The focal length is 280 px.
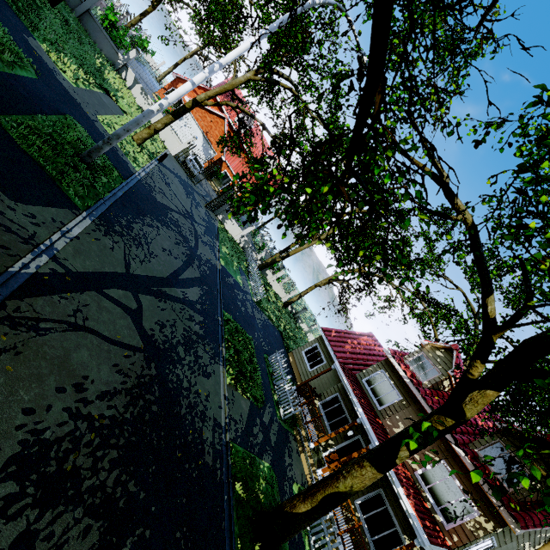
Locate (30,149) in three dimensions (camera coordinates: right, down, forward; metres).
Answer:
(-6.37, -3.28, 7.17)

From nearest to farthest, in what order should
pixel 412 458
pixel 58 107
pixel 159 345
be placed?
pixel 159 345 → pixel 58 107 → pixel 412 458

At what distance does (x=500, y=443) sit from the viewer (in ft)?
37.7

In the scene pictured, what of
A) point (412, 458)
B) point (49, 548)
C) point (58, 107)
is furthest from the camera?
point (412, 458)

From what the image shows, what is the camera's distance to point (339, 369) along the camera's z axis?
15305 millimetres

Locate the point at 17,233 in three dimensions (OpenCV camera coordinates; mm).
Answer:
(-5323, -862, 5688)

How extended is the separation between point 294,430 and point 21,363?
40.4ft

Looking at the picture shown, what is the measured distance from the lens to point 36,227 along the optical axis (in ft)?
20.4

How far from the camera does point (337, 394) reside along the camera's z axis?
16500 millimetres

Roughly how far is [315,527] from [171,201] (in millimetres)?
16948

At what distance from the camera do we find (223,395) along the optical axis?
976 cm

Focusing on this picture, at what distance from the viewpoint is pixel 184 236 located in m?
15.0

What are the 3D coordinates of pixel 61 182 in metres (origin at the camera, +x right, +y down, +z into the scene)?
(-6.09, -2.64, 7.85)

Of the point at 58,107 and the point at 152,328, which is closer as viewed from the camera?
the point at 152,328

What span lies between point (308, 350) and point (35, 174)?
18.7 meters

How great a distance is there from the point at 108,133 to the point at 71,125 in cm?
340

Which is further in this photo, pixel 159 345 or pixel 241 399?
pixel 241 399

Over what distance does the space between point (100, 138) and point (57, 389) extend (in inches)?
440

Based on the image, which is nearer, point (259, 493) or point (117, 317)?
point (117, 317)

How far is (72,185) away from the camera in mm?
8102

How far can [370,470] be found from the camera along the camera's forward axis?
7340 millimetres

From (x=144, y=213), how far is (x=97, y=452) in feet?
31.5

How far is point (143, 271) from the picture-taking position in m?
9.34
